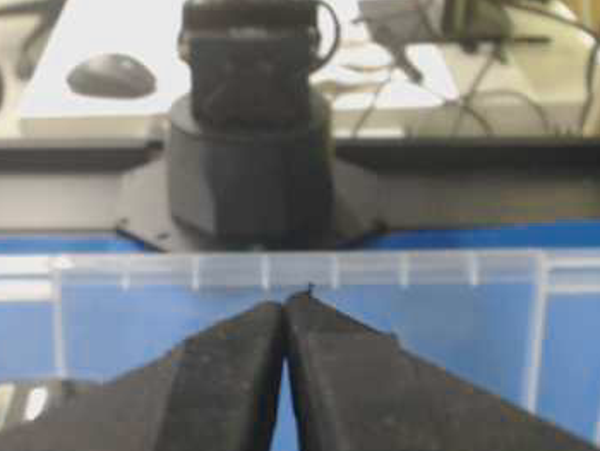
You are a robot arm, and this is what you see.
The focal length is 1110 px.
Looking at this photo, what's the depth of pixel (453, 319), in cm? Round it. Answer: That's 49 centimeters.
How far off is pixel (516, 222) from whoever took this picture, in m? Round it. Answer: Approximately 0.82 meters.
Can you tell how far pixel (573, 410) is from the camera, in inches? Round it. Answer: Roughly 20 inches.
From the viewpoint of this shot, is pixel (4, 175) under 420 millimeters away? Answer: No.
